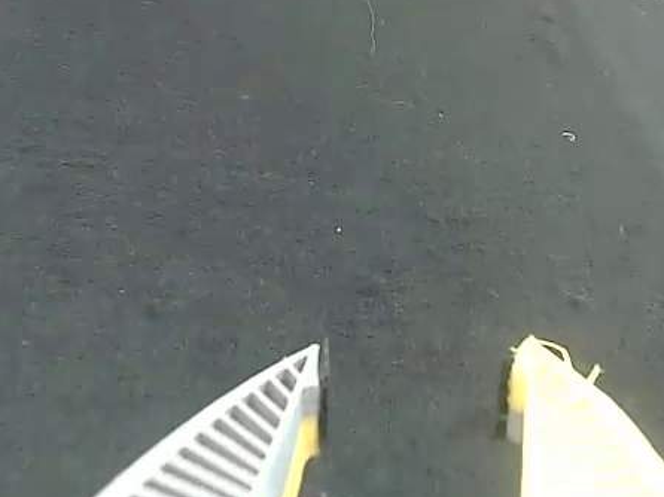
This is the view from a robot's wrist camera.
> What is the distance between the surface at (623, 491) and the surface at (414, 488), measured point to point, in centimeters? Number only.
11.9
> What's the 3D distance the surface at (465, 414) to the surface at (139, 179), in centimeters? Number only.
13.2
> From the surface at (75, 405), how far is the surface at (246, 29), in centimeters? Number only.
16.8
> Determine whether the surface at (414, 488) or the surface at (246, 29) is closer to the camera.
surface at (414, 488)
